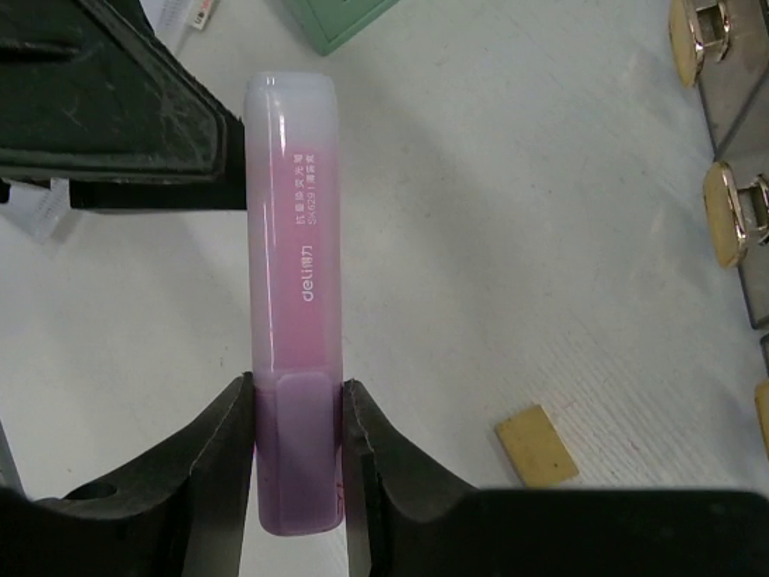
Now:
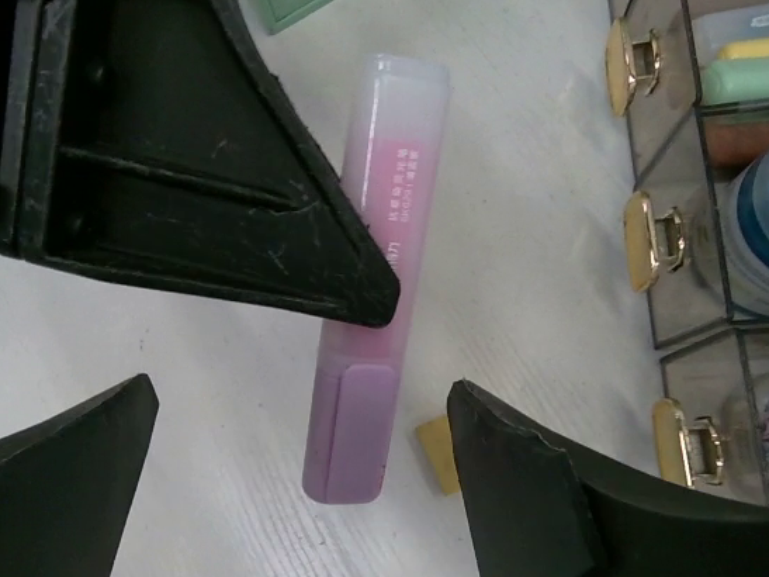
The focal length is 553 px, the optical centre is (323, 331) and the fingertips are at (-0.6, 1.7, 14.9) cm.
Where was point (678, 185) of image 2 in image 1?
[761, 151]
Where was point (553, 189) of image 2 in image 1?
[622, 171]
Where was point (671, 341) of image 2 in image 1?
out of view
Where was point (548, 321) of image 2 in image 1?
[629, 308]
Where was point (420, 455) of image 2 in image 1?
[502, 454]
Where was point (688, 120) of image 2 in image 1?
[765, 81]
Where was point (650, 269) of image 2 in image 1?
[737, 243]
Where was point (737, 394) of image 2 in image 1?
out of view
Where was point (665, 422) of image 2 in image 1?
out of view
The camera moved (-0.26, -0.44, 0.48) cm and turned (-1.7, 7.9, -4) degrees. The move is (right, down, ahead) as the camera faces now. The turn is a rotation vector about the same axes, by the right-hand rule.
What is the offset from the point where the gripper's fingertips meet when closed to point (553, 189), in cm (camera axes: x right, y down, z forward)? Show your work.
In image 1: (622, 171)
Lens distortion: small, but the shift is too small to rely on once the turn is undone
Estimated depth ≈ 26.4 cm
Right of the camera = (x - centre x) × depth / focal length = (553 - 323) × 26.4 / 553 = 11.0 cm
Down from the camera = (y - centre y) × depth / focal length = (189 - 331) × 26.4 / 553 = -6.8 cm
From the fingertips = (right, down, depth) - fingertips = (11.0, -6.8, 26.4) - (-0.6, 1.7, 14.9) = (11.6, -8.5, 11.5) cm
Between the fingers? no
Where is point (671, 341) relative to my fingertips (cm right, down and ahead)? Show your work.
In image 1: out of view, so can't triangulate
Estimated depth ≈ 22.4 cm
Right of the camera ≈ 14.3 cm
Down from the camera ≈ 0.4 cm
From the fingertips = (right, down, depth) - fingertips = (14.3, 0.4, 22.4) - (-0.6, 1.7, 14.9) = (14.9, -1.3, 7.5) cm
Between the fingers? no
